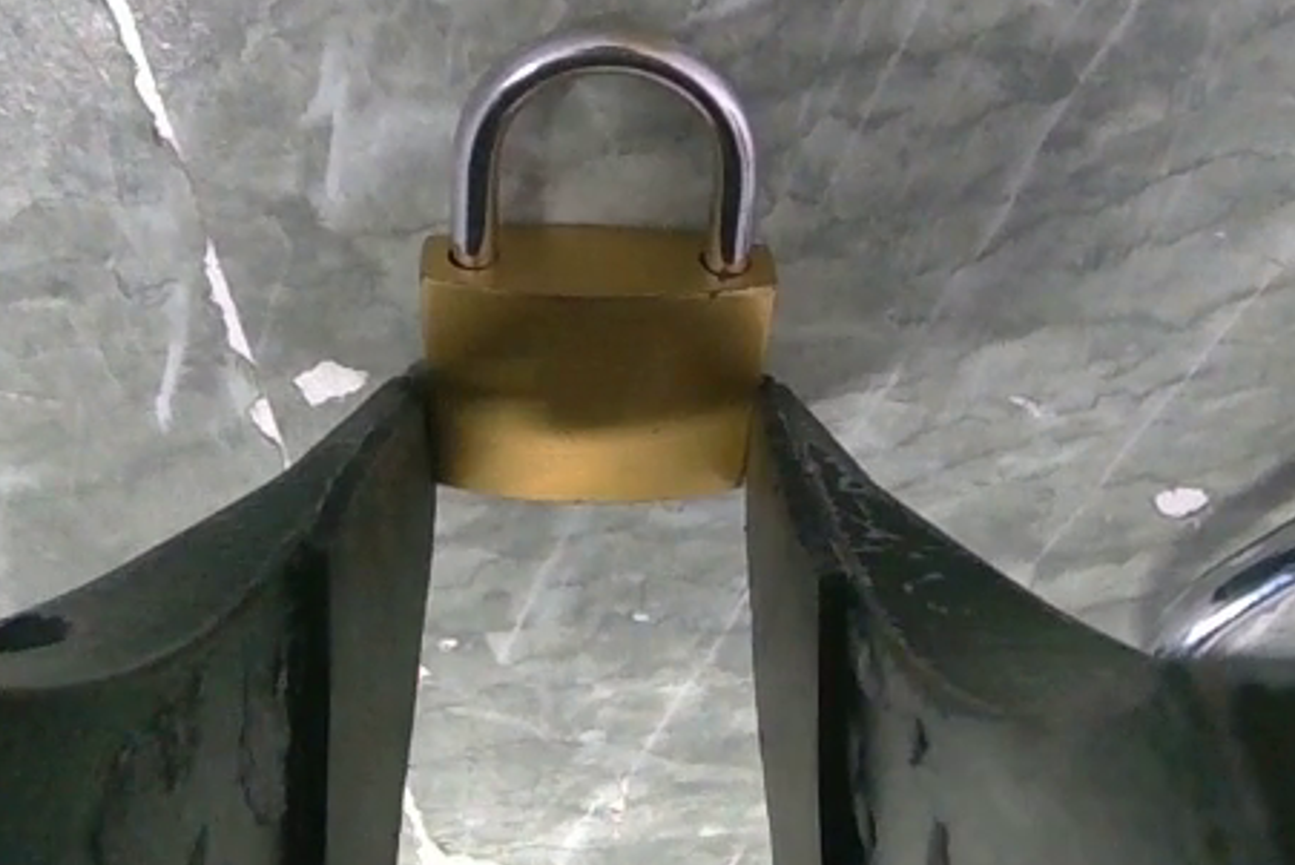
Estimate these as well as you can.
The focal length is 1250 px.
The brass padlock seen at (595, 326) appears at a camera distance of 13.1 centimetres.
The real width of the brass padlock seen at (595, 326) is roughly 3.7 centimetres.
